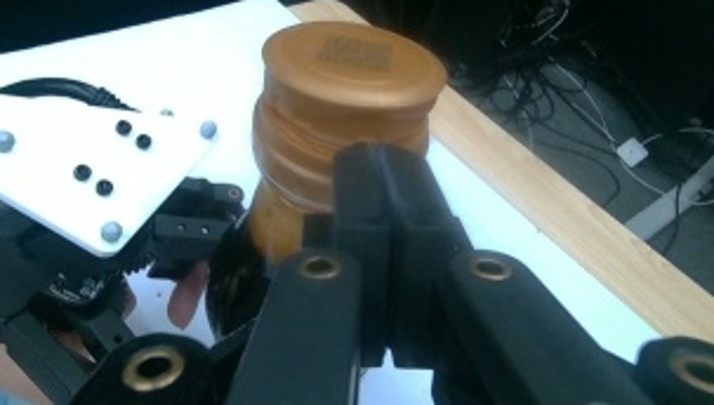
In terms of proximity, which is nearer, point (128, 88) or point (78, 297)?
point (78, 297)

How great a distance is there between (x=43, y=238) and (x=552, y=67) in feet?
6.733

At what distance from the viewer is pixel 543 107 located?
1.762 m

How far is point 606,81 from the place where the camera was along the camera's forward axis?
1834mm

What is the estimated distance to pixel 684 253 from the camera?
56.31 inches

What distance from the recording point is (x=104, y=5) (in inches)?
37.13

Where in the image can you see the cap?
[354, 76]

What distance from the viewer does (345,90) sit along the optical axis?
0.091 m

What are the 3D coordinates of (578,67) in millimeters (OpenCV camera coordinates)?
(830, -511, 1924)

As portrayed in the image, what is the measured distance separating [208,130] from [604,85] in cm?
196.9

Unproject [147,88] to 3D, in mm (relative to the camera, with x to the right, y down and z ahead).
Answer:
(-185, -101, 432)

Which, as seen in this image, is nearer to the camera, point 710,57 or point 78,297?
point 78,297

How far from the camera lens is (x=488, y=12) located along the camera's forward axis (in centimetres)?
151.6

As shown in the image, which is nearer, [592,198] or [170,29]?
[170,29]

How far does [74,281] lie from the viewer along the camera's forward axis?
6.32 inches

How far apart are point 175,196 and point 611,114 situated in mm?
1850

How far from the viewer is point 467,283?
6.9cm

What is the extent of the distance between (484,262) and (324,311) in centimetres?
2.5
